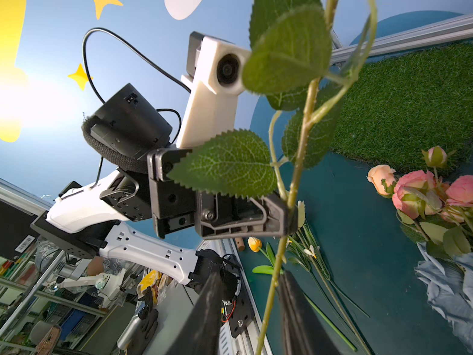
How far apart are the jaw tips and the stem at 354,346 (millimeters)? 333 mm
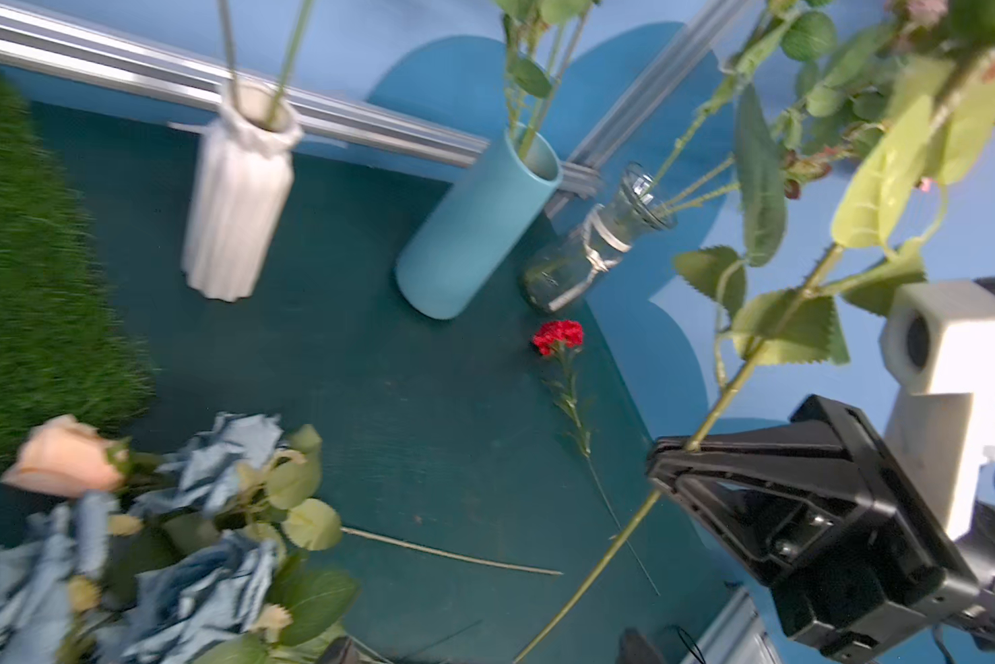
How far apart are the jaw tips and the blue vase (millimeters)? 418 mm
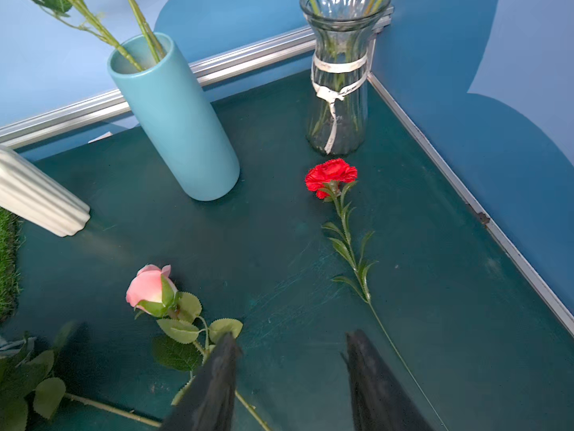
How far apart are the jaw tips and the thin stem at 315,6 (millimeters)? 311 mm
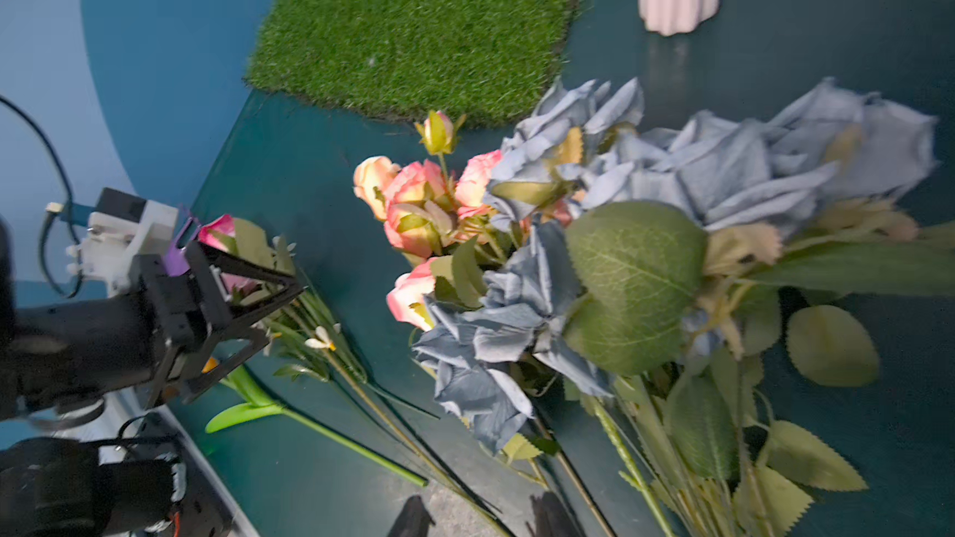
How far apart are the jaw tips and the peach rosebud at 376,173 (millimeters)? 316 mm
